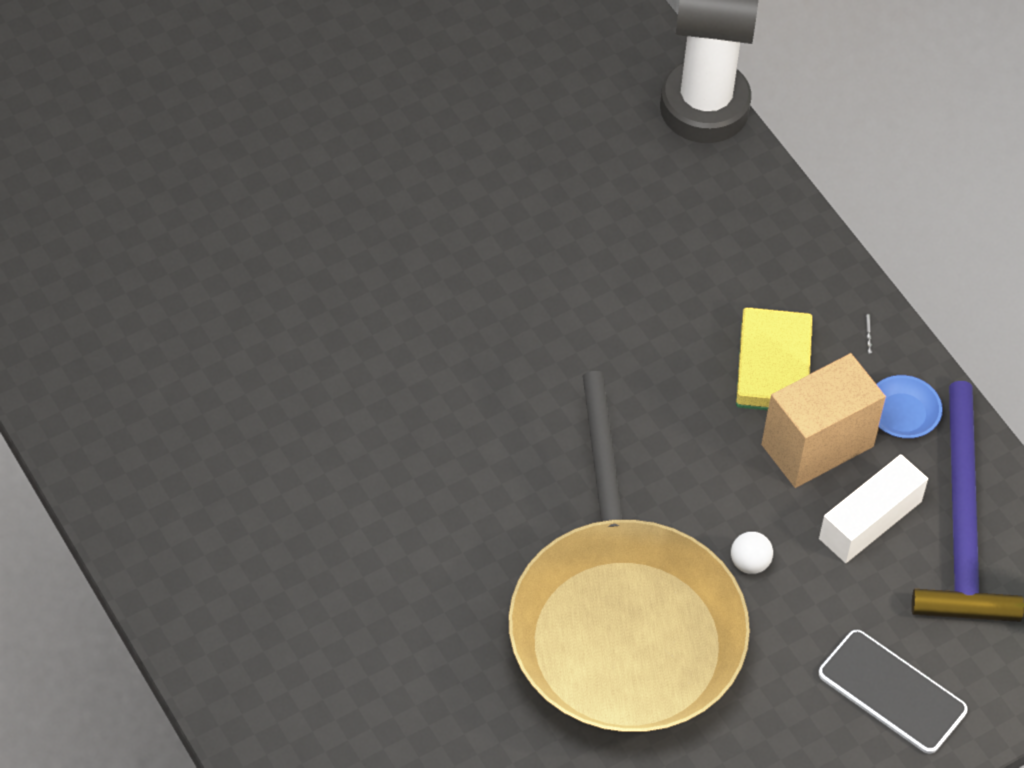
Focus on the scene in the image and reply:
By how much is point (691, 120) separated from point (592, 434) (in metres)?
0.451

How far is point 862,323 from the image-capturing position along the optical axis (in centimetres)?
318.1

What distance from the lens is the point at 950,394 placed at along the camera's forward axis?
311.4 cm

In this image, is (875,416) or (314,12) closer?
(875,416)

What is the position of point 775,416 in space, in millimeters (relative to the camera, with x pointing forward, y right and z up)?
(3025, 272, -34)

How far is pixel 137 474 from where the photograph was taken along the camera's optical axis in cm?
304.9

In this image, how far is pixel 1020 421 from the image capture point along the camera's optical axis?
4043 millimetres

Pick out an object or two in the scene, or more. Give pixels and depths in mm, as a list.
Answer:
- ball (751, 552): 2972 mm
- box (823, 420): 2993 mm

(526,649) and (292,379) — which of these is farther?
(292,379)

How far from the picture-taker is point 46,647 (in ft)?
12.485

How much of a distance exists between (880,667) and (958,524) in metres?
0.184

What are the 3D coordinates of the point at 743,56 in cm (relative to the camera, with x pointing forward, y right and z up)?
(438.9, 34.7, 49.1)

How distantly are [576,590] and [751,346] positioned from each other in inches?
13.64

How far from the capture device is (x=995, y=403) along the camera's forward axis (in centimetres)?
405.8

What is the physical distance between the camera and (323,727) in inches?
113.93

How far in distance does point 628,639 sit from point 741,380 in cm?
32.7

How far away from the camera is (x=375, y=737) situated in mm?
2890
